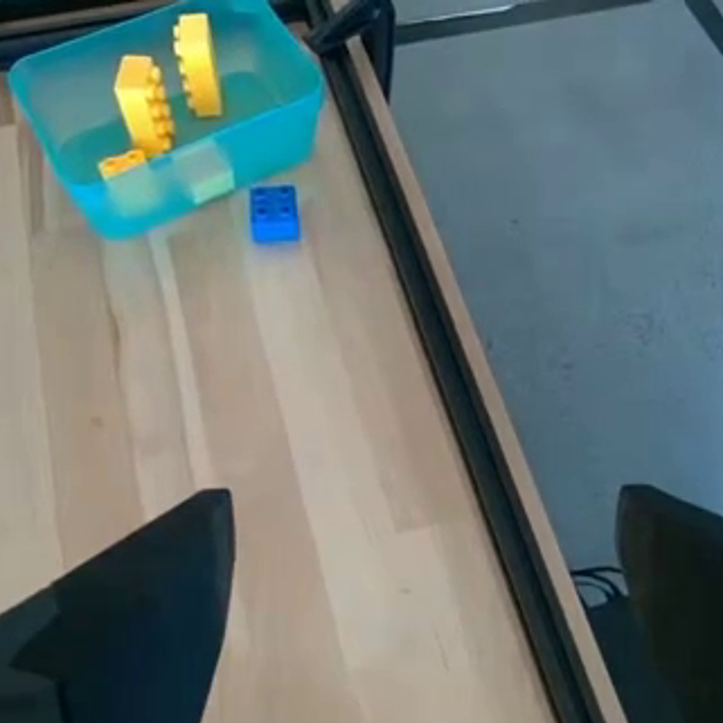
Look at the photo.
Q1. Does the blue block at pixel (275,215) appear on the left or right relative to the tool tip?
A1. left

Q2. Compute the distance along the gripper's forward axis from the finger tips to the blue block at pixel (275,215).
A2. 0.417 metres

